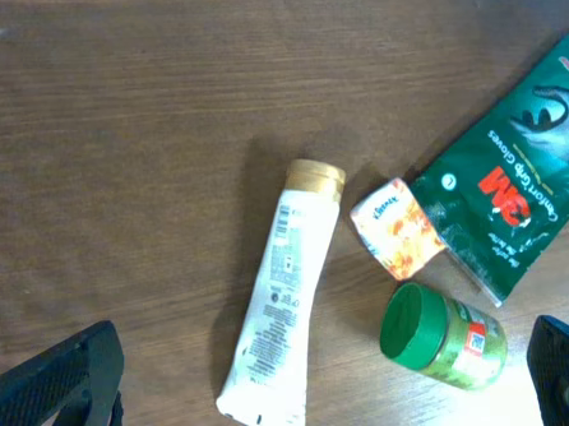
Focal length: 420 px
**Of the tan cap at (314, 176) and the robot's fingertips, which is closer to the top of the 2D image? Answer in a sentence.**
The tan cap at (314, 176) is nearer the top of the 2D image than the robot's fingertips.

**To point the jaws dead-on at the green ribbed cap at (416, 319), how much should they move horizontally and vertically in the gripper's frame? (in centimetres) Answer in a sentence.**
Aligning the claw with the green ribbed cap at (416, 319) in the tool frame takes 6.9 cm to the right and 15.1 cm down.

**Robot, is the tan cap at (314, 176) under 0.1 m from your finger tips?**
no

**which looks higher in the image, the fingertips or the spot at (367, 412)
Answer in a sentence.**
In the image, the fingertips appear higher than the spot at (367, 412).

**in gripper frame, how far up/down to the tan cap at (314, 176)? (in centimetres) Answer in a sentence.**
The up/down move of the end effector in its own frame that lines it up with the tan cap at (314, 176) is 5.5 cm down.

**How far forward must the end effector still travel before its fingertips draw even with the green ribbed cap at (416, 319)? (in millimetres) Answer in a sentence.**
Counting only the direction the gripper points, the green ribbed cap at (416, 319) is ahead of the jaw tips by 173 mm.

